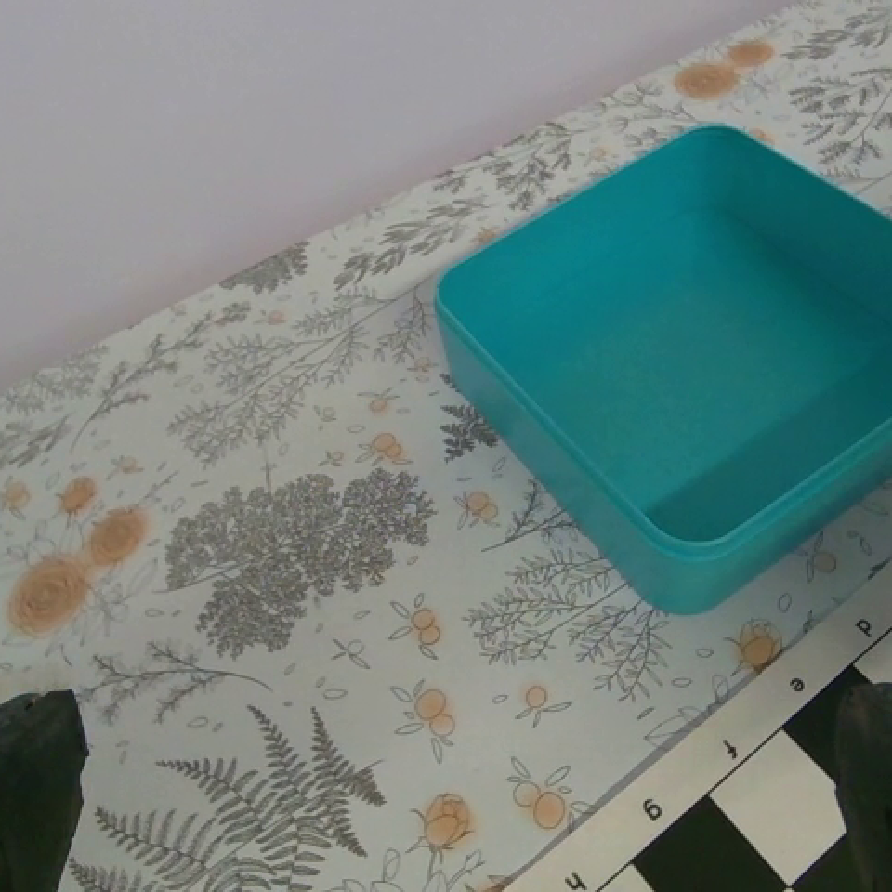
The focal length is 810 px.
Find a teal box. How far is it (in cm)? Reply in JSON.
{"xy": [723, 344], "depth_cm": 39.8}
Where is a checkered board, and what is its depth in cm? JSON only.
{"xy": [723, 822], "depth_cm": 28.4}
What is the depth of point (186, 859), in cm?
30.8
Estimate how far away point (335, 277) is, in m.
0.477
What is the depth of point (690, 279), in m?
0.425
